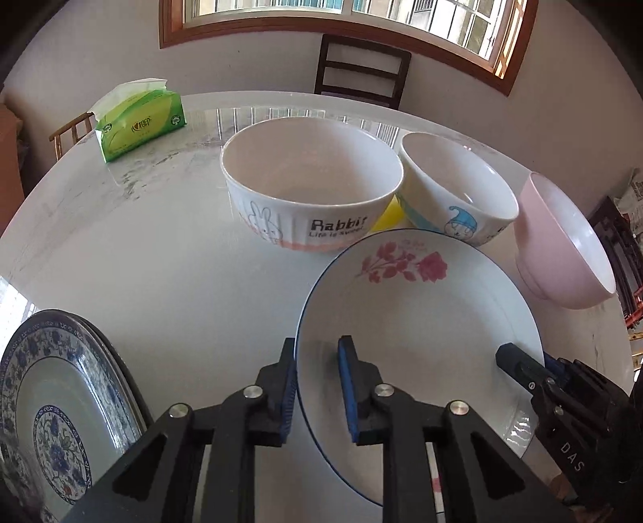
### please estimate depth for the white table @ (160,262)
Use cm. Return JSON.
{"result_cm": 15.4}

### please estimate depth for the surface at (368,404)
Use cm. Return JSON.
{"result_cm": 7.4}

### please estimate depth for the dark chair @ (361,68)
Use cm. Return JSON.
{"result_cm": 66.2}

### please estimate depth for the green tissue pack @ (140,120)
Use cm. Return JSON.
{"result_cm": 21.5}

